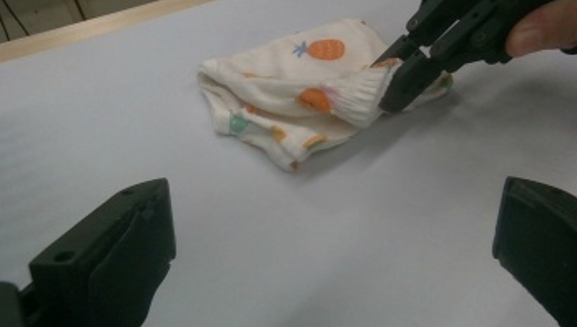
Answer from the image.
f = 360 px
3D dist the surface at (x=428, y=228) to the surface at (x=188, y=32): 29 centimetres
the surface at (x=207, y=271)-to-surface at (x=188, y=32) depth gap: 18 centimetres
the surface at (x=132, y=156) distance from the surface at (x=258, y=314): 13 centimetres
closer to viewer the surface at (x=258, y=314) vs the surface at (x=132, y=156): The surface at (x=258, y=314)
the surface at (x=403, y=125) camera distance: 24 centimetres
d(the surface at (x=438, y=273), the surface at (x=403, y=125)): 11 centimetres
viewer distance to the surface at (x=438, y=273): 17 centimetres
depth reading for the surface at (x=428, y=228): 18 centimetres
